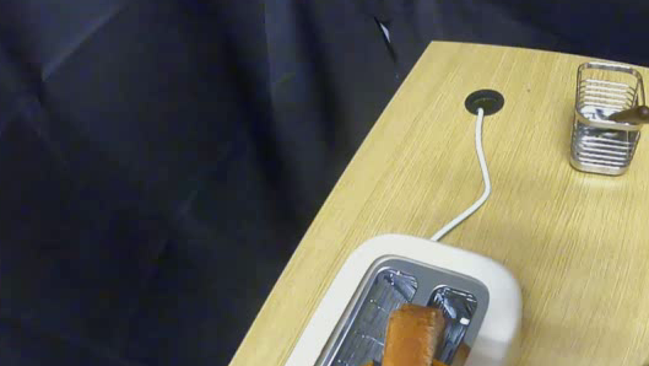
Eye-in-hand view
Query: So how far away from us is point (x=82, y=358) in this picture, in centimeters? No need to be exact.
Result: 61
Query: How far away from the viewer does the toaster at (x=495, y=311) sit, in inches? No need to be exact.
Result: 8
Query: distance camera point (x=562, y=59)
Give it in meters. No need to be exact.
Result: 0.52
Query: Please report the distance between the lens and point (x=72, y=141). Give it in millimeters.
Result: 594
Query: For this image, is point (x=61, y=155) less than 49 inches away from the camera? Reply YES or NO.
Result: YES
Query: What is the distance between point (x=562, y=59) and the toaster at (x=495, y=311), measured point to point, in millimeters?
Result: 516
